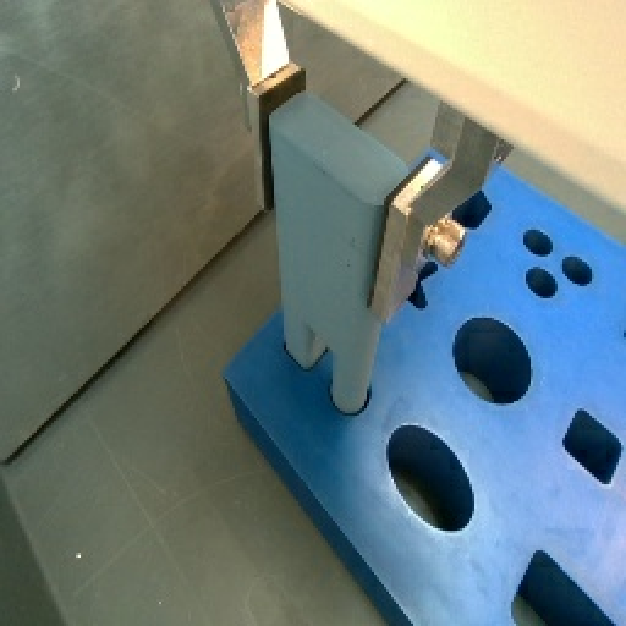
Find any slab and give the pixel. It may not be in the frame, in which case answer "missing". x=333, y=221
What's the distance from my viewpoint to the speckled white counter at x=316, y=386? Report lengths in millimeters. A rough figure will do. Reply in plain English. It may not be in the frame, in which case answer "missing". missing
